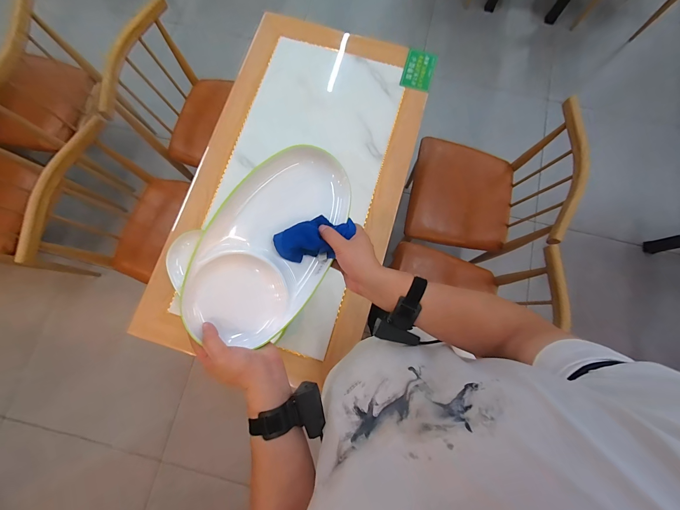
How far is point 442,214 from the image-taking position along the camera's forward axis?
1.181 m

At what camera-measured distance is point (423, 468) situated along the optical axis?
0.242 m

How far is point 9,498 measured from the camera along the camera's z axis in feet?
3.830

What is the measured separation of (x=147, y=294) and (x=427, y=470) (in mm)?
831

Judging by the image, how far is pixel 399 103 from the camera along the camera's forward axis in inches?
36.37

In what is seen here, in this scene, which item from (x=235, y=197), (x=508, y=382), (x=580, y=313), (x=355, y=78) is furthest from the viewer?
(x=580, y=313)

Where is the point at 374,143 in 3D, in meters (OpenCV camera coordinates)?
(0.105, -0.344, 0.889)

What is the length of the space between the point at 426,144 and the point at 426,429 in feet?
3.955

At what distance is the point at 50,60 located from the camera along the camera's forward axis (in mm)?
1085

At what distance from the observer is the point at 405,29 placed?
1.983 meters

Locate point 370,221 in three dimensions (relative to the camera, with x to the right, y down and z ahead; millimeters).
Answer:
(88, -99, 838)

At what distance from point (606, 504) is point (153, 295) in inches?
36.60

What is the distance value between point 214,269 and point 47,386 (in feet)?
5.212

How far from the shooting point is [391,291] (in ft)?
1.447

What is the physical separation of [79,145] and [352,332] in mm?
1007

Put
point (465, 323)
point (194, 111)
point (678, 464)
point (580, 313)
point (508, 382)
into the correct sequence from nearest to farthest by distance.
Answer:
point (678, 464), point (508, 382), point (465, 323), point (194, 111), point (580, 313)

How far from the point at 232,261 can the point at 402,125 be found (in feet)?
2.247

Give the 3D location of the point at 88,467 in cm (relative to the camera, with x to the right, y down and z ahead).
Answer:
(-112.9, 95.5, 129.4)

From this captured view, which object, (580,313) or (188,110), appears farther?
(580,313)

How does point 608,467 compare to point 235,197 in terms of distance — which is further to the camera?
point 235,197

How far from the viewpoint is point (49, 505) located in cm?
119.5

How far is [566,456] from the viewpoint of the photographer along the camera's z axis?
7.58 inches

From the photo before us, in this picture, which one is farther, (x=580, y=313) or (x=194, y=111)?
(x=580, y=313)
